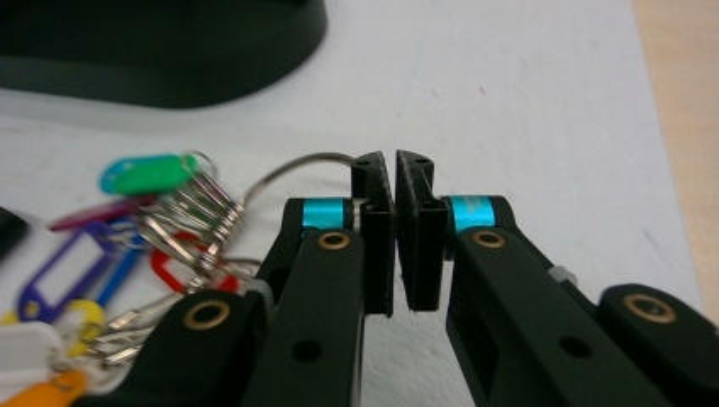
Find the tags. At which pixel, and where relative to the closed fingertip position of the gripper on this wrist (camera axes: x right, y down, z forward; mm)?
(143,173), offset (-110, -20, 60)

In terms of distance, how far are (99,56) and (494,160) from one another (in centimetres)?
28.5

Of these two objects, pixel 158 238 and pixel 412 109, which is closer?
pixel 158 238

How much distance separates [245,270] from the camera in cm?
14.6

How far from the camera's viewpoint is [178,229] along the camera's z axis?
0.15 metres

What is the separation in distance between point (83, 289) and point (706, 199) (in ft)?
0.84

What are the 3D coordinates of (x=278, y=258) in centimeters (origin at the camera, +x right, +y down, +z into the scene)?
(-1.8, 1.2, 8.2)

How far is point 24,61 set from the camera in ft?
0.73

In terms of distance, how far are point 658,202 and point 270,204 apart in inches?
6.42

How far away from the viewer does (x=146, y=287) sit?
0.496 ft

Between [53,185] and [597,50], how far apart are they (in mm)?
309

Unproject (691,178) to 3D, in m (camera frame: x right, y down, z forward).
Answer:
(0.138, -0.010, 0.152)

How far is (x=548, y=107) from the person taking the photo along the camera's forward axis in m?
0.19

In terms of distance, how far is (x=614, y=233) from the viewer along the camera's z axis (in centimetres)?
14.2

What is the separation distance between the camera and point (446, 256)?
9.1 centimetres

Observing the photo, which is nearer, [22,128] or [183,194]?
[183,194]

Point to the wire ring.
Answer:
[295,167]

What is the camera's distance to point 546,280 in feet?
0.21

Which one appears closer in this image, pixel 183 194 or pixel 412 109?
pixel 183 194
